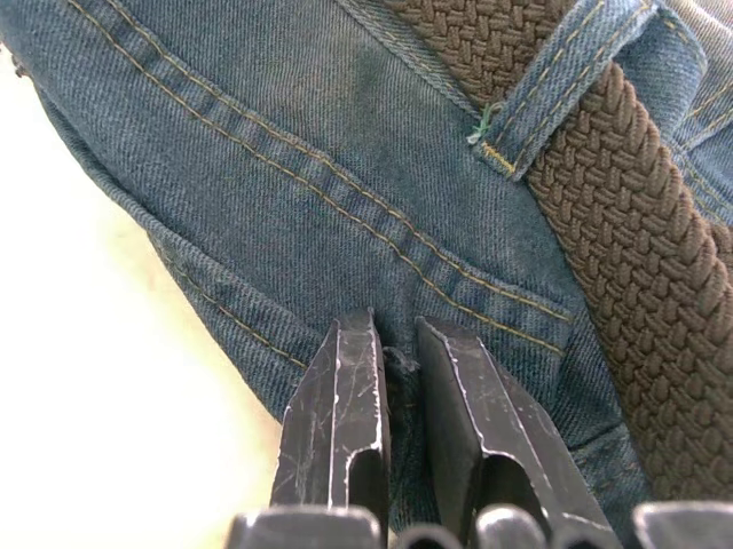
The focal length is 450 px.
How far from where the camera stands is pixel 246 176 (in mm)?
108

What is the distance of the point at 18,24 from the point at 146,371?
89mm

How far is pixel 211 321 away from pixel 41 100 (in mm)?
76

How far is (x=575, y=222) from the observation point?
101 millimetres

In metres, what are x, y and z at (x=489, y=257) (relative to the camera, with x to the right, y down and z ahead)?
(0.029, -0.003, 0.106)

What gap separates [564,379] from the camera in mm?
101

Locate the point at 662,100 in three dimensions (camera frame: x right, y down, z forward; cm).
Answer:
(7.4, -4.3, 11.1)

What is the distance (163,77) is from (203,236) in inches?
1.68

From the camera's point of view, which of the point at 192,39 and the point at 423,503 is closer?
the point at 423,503

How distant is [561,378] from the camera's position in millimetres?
101

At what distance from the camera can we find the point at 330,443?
59mm

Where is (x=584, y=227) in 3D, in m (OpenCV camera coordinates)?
(0.049, -0.010, 0.100)

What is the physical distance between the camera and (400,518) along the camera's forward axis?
8.8cm

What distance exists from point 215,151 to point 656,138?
9.7 centimetres

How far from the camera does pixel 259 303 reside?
101 millimetres

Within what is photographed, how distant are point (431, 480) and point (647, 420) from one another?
0.05 m

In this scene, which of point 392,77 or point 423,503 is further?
point 392,77

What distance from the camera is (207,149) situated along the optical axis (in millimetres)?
108

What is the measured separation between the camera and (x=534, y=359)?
9.9cm

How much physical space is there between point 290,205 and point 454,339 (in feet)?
0.17
